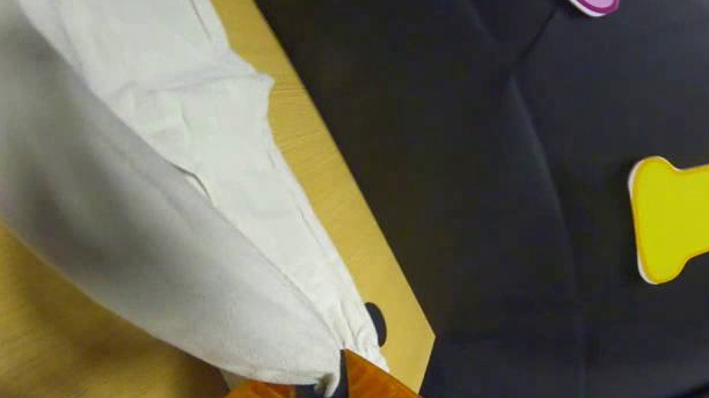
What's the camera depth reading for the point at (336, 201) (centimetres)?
roughly 42.7 centimeters

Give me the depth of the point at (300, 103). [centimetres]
roughly 44.1 centimeters

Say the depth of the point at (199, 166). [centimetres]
roughly 25.3 centimeters

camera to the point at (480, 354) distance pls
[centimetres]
roughly 48.3 centimeters

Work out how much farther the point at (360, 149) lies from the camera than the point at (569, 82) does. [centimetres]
roughly 14.9 centimeters

